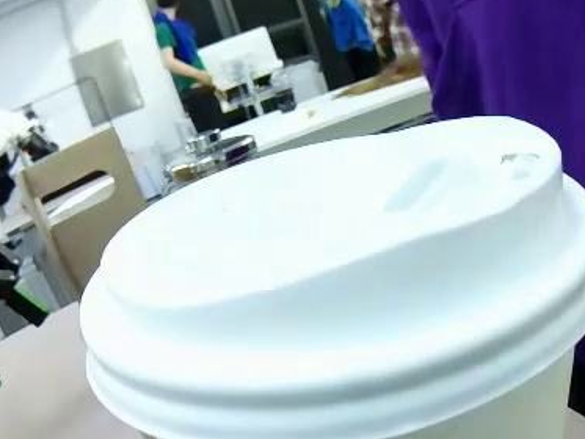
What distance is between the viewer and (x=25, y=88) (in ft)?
17.70

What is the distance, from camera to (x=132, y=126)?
19.169 feet

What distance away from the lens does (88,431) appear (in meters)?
0.46

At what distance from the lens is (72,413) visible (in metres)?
0.50

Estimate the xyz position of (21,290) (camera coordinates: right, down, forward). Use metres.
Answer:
(-0.239, 0.057, 0.462)

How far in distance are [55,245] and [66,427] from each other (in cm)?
18.5

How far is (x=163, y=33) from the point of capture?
13.047 feet

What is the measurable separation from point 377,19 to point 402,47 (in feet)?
0.57

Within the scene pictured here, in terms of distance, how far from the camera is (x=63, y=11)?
5.42 meters

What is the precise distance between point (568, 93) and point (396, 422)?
24.5 cm

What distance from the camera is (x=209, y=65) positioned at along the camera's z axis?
4.58 meters

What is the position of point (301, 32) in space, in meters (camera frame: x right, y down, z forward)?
(0.075, -2.097, 6.183)

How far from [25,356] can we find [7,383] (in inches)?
2.54

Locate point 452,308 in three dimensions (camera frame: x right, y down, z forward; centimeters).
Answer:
(1.8, 1.0, 6.2)

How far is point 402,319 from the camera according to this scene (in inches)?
2.44

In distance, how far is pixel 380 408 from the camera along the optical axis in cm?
6.0

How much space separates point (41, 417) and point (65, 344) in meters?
0.17
